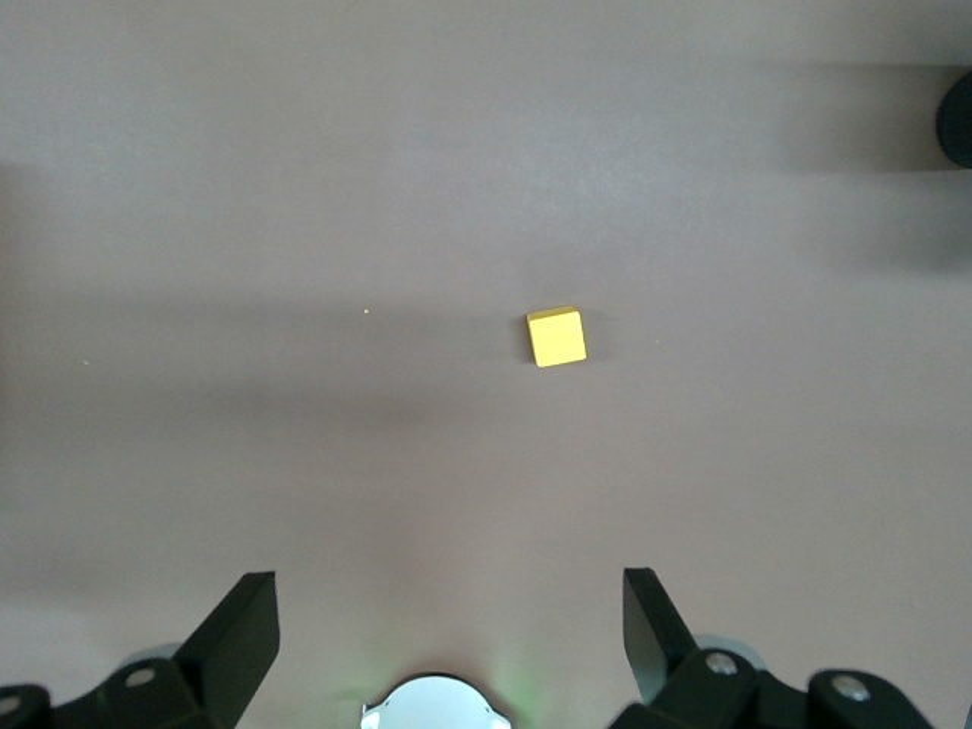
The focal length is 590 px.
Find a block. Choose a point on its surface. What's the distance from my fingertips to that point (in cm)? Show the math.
Where the fingertips would meet: pixel (451, 580), depth ~ 16.4 cm
Block: pixel (556, 339), depth ~ 57.8 cm
Ahead = object depth - fingertip depth = 57.8 - 16.4 = 41.4 cm
Right of the fingertips ~ 7.6 cm
Down from the fingertips ~ -8.7 cm
Distance = sqrt(ahead**2 + right**2 + down**2) = sqrt(41.4**2 + 7.6**2 + (-8.7)**2) = 43.0 cm
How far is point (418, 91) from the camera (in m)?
0.57
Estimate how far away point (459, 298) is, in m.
0.62
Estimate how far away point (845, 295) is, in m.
0.61
